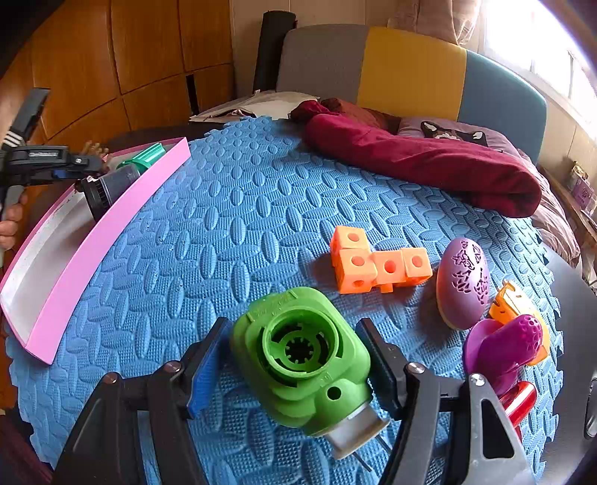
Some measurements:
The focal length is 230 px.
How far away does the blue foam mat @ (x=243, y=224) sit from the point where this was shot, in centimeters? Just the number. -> 18.0
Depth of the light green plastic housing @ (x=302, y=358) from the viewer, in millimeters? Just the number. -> 83
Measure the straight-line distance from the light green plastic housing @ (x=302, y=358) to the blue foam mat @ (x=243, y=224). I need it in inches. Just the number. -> 4.9
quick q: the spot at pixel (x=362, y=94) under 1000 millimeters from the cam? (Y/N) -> Y
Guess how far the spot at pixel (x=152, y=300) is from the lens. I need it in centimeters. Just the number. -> 13.4
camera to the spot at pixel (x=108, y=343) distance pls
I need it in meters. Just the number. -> 0.110
